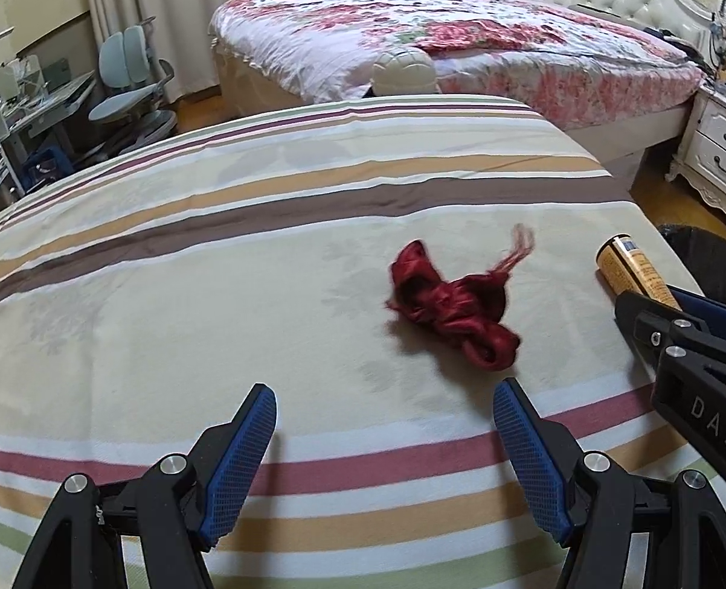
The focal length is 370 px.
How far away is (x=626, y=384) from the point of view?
12.1 cm

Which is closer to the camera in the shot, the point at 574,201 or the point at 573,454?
the point at 573,454

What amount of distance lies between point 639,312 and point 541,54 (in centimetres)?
72.2

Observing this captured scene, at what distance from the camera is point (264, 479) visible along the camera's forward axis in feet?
0.368

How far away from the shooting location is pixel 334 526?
10.1 centimetres

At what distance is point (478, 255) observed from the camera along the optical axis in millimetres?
173

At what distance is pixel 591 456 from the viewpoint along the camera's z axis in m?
0.067

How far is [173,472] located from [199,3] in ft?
9.219

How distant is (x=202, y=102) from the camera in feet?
7.251

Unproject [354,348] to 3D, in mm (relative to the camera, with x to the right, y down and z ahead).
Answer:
(-4, 21, 145)

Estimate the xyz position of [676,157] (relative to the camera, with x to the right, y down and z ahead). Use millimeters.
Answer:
(1480, -660, 1197)

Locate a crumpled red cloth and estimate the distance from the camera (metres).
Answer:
[455,306], 0.129 metres

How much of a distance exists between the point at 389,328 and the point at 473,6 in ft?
4.562

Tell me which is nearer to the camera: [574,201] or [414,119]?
[574,201]

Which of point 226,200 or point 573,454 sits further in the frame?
point 226,200

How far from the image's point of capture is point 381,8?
813 mm

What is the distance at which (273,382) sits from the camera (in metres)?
0.138

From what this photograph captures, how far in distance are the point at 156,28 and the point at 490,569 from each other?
9.389 ft
